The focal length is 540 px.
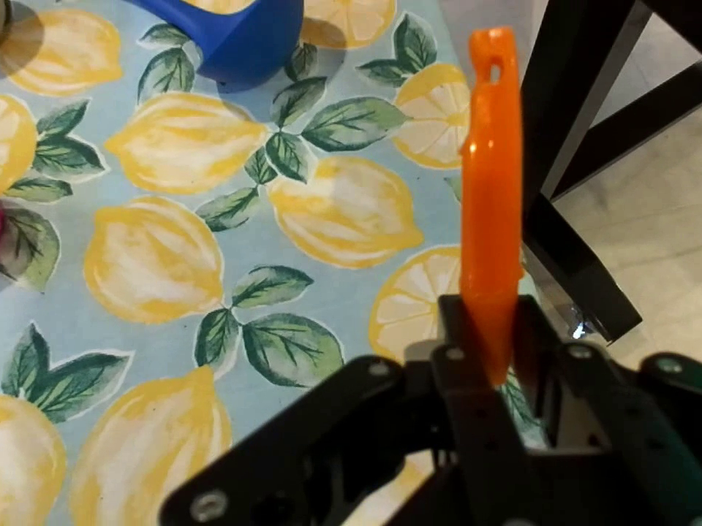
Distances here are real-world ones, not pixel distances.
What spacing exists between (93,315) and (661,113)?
117.0cm

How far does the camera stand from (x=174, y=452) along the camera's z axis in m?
0.265

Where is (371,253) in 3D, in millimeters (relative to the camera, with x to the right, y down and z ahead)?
(12, -5, 294)

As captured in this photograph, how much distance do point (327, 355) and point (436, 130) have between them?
5.81 inches

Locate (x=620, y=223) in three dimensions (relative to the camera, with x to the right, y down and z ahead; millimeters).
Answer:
(579, -84, 1112)

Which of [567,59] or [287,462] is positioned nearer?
[287,462]

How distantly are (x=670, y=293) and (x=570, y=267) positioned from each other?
0.297 m

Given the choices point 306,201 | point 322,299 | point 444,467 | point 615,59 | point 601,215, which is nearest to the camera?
point 444,467

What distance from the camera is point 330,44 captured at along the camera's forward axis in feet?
1.138

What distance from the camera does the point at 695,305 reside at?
40.58 inches

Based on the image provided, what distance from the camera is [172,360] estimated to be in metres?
0.282

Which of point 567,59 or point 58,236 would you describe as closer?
point 58,236

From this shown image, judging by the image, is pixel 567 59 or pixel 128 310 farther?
pixel 567 59

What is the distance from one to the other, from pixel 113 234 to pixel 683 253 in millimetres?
1130

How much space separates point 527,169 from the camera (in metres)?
0.864

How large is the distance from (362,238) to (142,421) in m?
0.144

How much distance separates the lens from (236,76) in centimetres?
30.9

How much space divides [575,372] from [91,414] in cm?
24.3

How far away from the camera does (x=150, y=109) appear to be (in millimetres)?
336

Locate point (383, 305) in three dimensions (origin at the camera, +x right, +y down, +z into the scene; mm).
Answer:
(17, 22, 283)

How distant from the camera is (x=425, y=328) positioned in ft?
0.905

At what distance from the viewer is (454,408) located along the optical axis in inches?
3.85

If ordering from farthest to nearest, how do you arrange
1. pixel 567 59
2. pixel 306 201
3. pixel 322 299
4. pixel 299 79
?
pixel 567 59 → pixel 299 79 → pixel 306 201 → pixel 322 299
